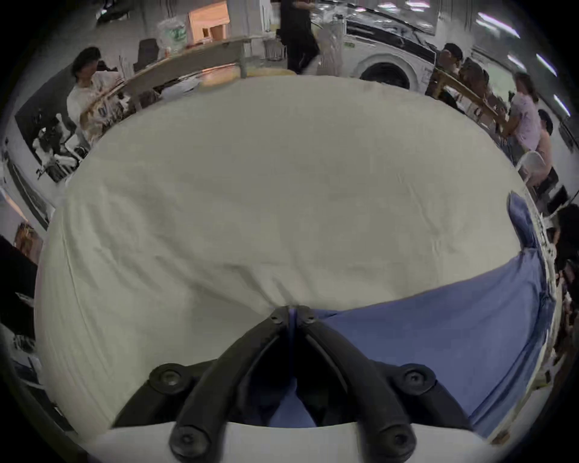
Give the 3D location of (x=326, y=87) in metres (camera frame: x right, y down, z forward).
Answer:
(0.101, -0.394, 0.354)

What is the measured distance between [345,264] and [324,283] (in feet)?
0.079

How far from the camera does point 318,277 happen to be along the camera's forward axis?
0.433 ft

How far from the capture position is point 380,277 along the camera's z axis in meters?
0.131

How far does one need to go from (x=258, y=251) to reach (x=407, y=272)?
136 millimetres

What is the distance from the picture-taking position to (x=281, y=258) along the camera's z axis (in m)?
0.140

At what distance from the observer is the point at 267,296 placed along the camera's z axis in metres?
0.125

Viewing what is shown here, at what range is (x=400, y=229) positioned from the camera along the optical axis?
15.0 centimetres

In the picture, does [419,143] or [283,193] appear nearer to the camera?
[283,193]

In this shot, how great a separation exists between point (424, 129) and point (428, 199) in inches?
9.81

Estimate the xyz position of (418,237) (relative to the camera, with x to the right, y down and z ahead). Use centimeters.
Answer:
(13.3, 0.5, 14.6)

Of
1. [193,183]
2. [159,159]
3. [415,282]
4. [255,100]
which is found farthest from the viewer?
[255,100]

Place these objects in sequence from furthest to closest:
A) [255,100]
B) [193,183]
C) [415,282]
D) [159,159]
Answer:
[255,100]
[159,159]
[193,183]
[415,282]

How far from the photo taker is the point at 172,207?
0.166 m

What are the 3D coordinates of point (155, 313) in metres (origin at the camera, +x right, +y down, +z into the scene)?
(-0.123, 0.075, 0.115)

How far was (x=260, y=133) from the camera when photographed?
0.745 ft

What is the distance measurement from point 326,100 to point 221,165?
0.280 metres

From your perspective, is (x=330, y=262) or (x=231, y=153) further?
(x=231, y=153)

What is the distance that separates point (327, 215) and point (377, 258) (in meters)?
0.060

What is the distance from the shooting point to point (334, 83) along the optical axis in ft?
1.271

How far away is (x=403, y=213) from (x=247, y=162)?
0.189 meters

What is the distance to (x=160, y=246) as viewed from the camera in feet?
0.473

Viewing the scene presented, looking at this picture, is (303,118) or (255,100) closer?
(303,118)
